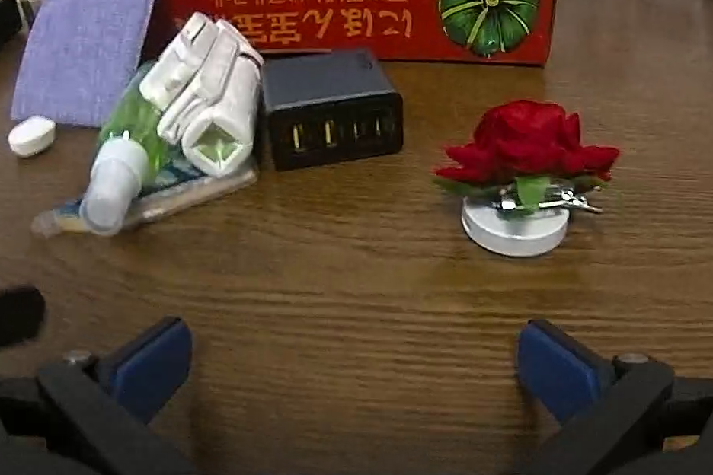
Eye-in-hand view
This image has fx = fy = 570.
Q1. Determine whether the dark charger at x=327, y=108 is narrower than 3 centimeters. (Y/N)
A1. N

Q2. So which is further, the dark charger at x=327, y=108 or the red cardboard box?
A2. red cardboard box

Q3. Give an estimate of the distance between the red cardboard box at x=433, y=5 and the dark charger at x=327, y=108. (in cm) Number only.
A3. 11.9

